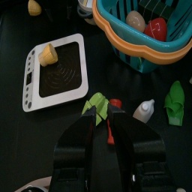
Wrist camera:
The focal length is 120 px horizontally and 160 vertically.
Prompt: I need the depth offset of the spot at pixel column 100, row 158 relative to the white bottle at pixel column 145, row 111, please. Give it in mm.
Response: Around 34 millimeters.

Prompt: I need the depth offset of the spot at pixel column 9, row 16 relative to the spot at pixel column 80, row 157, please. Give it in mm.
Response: Around 392 millimeters.

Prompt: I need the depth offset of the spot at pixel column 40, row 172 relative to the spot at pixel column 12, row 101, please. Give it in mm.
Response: Around -68 millimeters.

